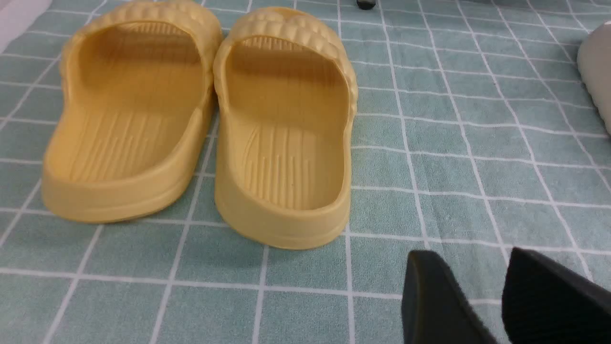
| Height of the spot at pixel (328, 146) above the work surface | 0.7 inches. |
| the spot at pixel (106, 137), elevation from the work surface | 0.6 inches. |
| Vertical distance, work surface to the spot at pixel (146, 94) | 0.7 inches. |
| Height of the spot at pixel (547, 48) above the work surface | 0.0 inches. |
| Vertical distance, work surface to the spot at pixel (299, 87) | 0.8 inches. |
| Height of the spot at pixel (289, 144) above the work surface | 0.6 inches. |
